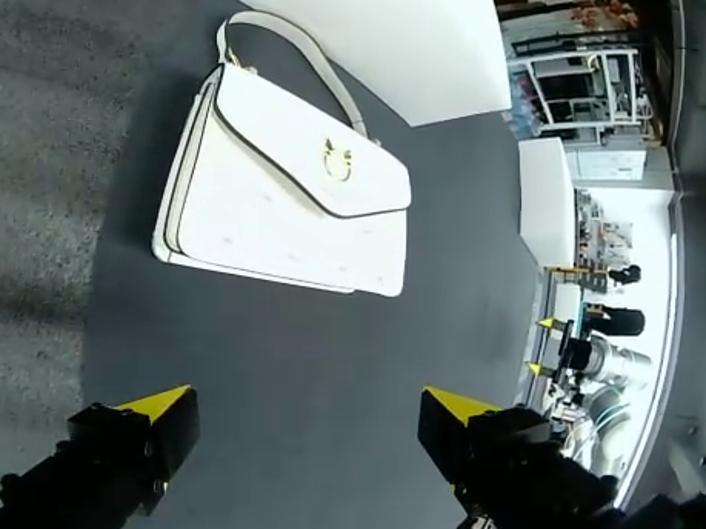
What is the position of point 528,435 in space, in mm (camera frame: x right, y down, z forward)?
(54, 49, 76)

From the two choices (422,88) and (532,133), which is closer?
(422,88)

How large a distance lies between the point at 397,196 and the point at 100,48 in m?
0.28

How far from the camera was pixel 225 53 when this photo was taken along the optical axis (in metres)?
0.20

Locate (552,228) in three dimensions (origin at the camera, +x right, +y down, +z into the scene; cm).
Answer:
(56.6, -10.7, 78.8)

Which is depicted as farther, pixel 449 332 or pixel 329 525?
pixel 449 332

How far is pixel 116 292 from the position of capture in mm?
172

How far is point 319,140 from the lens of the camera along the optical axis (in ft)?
0.71

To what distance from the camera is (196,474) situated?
0.21 m

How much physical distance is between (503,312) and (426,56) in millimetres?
658

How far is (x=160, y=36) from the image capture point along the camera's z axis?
0.17 meters

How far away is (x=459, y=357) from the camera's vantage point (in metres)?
0.56

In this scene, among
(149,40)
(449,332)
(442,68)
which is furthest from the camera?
(449,332)

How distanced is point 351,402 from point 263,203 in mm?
256

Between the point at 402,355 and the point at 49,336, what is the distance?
0.39 meters

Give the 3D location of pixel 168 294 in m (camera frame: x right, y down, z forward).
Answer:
(-0.128, 0.020, 0.201)

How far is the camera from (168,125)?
0.631ft

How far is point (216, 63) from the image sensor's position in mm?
214

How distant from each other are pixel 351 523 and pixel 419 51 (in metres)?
0.60

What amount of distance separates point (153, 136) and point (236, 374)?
0.20 metres

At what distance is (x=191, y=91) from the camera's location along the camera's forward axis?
0.20 meters

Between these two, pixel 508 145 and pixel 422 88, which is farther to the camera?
pixel 508 145

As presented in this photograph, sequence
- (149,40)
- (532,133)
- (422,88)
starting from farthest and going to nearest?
(532,133), (422,88), (149,40)
